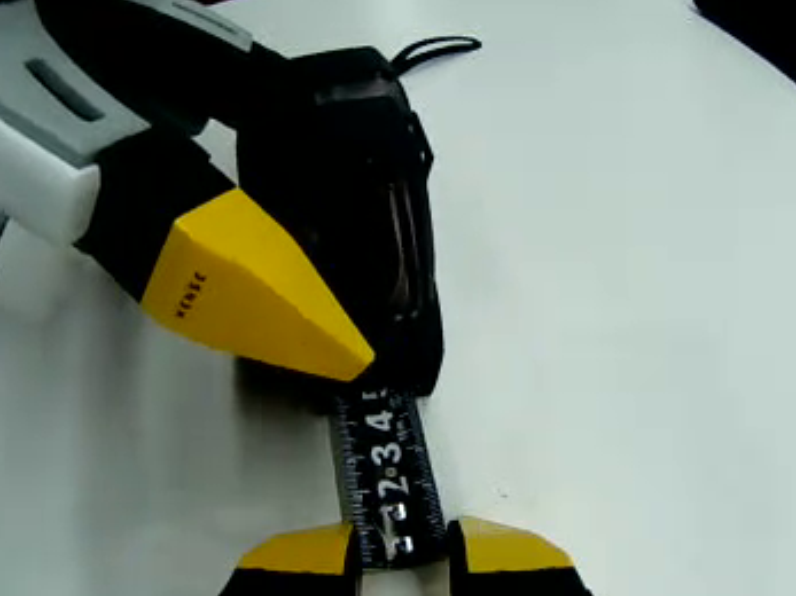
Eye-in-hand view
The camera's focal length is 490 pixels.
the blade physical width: 1.0 in
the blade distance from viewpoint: 4.7 in
